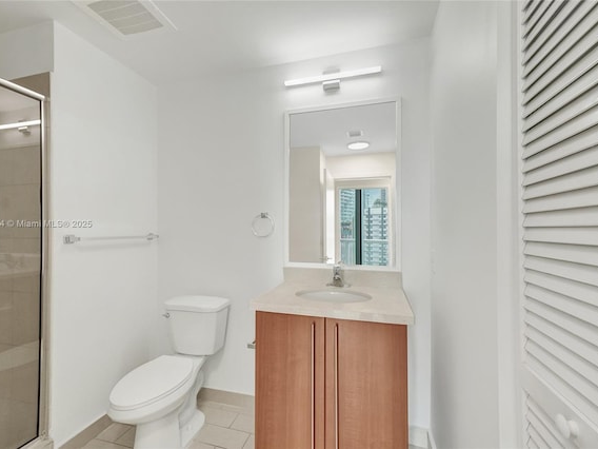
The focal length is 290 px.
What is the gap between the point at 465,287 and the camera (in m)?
1.01

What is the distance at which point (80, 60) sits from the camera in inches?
65.5

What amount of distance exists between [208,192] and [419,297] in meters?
1.59

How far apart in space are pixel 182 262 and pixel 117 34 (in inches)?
58.4

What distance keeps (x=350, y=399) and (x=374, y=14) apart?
1.92 metres

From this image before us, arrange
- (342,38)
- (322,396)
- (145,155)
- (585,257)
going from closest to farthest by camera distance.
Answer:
(585,257) → (322,396) → (342,38) → (145,155)

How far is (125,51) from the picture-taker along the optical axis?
5.92 feet

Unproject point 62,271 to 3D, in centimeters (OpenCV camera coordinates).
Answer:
(-129, 26, 154)

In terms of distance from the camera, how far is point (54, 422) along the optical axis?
58.3 inches

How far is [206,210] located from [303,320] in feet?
3.84

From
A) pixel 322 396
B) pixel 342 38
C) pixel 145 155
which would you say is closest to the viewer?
pixel 322 396

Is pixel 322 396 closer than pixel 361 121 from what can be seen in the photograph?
Yes

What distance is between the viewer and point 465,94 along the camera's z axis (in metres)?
1.00

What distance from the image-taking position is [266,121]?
6.56 ft

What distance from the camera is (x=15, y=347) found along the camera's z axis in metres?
1.43

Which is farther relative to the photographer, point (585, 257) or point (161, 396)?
point (161, 396)

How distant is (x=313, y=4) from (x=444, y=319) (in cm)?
166

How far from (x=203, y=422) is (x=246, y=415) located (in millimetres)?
276

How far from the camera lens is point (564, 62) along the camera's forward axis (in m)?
0.51

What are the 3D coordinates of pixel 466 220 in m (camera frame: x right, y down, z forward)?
(0.58, -0.01, 1.01)

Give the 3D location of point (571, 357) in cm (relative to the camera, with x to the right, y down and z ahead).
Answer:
(47, 23, 51)

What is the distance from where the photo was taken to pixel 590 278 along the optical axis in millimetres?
466

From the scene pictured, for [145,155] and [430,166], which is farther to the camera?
[145,155]
